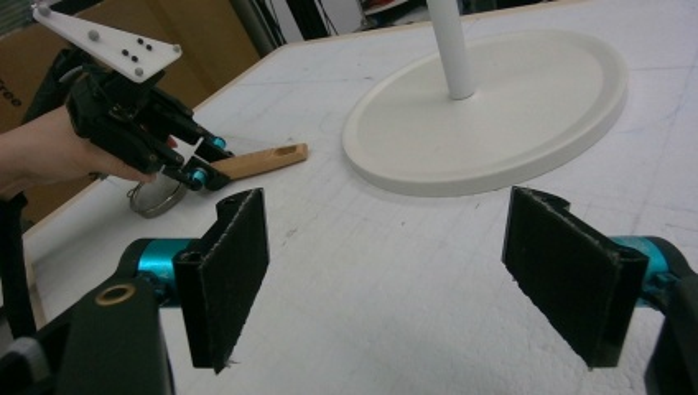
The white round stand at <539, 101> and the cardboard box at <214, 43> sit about 205.9 centimetres from each other.
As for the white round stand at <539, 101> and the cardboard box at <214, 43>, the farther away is the cardboard box.
